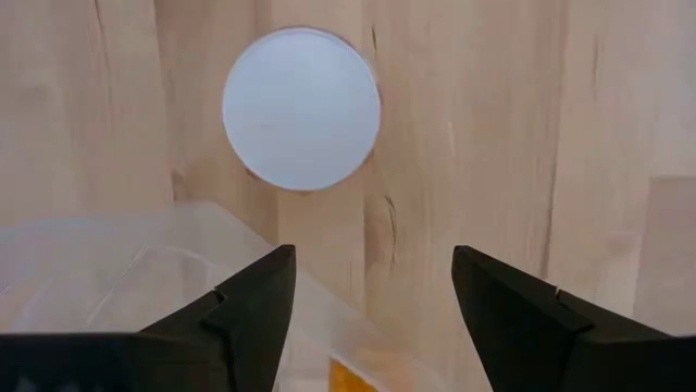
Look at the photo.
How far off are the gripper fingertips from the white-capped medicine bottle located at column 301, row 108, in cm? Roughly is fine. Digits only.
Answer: 5
